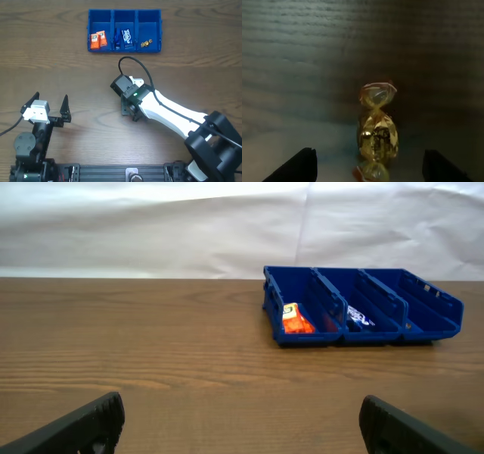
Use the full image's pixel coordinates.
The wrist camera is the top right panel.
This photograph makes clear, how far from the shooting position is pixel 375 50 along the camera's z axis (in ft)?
0.345

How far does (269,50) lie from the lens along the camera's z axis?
109 millimetres

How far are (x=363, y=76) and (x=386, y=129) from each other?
0.093ft

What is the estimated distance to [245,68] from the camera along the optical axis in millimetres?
112

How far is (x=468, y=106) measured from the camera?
0.110 meters

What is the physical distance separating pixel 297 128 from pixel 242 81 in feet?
0.115

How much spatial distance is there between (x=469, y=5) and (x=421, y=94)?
0.145ft

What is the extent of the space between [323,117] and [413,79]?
1.87 inches

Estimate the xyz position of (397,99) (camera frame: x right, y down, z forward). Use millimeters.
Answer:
(17, 4, 111)

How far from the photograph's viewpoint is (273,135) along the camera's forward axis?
12.1 centimetres

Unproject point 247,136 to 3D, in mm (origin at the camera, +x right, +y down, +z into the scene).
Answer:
(-59, 23, 122)

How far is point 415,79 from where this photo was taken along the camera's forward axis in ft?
0.353

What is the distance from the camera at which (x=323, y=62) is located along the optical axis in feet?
0.353

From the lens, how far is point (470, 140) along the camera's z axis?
114mm
